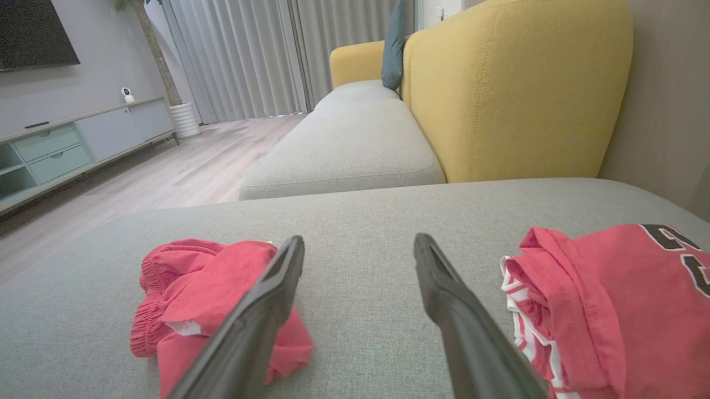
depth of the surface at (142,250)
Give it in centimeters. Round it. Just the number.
42
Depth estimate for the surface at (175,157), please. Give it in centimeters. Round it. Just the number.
248
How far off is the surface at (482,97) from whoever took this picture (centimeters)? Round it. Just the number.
53
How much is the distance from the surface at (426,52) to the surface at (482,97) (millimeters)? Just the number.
551
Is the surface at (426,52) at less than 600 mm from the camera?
no
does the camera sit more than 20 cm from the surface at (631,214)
yes
